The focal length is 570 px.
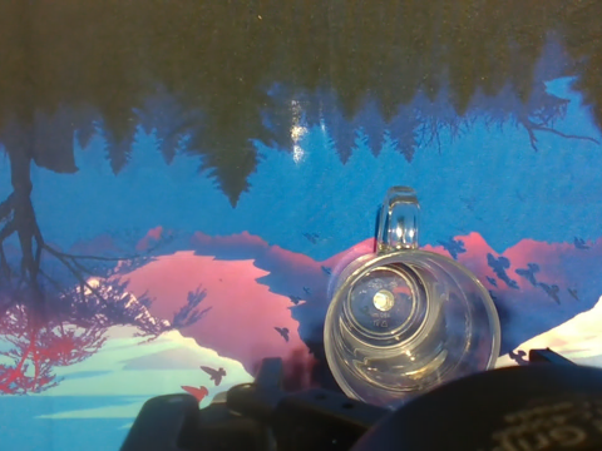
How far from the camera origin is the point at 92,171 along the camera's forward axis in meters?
0.428

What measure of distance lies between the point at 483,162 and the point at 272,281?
182 mm

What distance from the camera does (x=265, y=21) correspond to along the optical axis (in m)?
0.424

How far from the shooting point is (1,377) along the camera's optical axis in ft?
1.415

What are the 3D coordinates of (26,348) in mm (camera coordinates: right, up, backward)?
(-207, -93, -431)

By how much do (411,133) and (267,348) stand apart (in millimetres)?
195

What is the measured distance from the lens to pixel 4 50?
42.6 centimetres

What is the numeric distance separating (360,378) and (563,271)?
6.96 inches

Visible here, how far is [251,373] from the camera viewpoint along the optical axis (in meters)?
0.428

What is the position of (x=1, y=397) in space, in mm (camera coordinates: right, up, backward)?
(-226, -130, -432)

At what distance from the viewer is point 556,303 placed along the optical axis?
42.6 centimetres

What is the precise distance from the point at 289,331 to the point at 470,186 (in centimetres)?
17.5

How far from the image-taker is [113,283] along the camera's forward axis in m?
0.429

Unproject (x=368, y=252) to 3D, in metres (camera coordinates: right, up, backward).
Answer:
(0.051, -0.020, -0.426)

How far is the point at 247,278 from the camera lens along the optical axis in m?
0.428

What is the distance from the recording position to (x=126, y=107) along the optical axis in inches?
16.79

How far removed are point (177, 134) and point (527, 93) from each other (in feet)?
0.862

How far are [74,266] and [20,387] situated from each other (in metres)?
0.101
